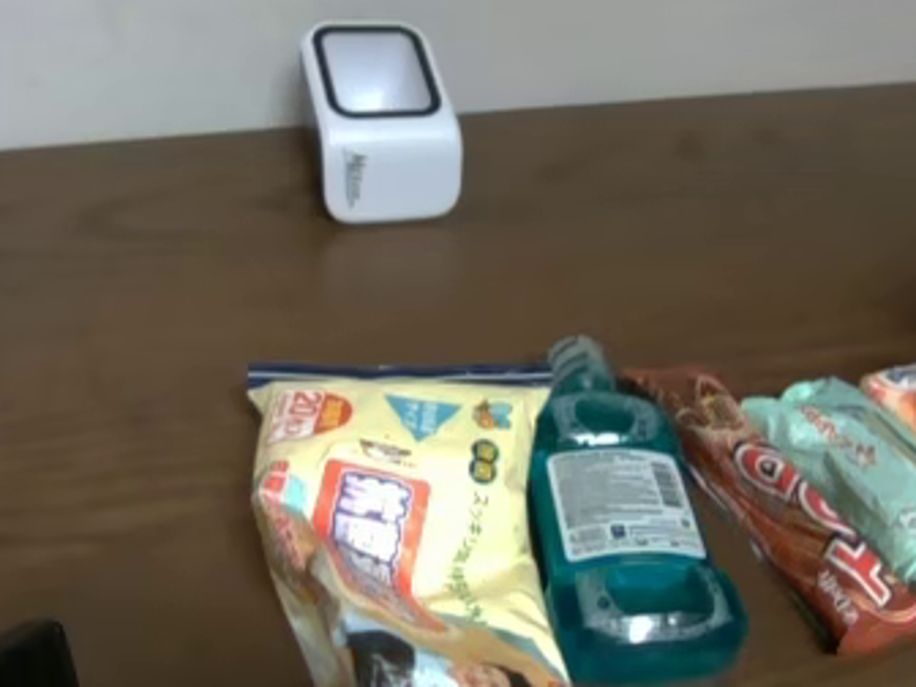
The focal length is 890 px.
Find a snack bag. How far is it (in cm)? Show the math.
Pixel: (865, 609)
Opposite edges: (640, 371), (892, 640)
Size in the image = sqrt((892 - 640)**2 + (640 - 371)**2) = 369 px
True size ~ 16.5 cm
Depth = focal length * true size / size in the image = 890 * 16.5 / 369 = 39.8 cm
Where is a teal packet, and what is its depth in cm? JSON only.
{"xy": [898, 492], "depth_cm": 40.3}
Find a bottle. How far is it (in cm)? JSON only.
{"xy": [647, 617], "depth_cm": 32.8}
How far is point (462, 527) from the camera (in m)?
0.35
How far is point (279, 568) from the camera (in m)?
0.32
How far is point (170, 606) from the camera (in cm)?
34.1
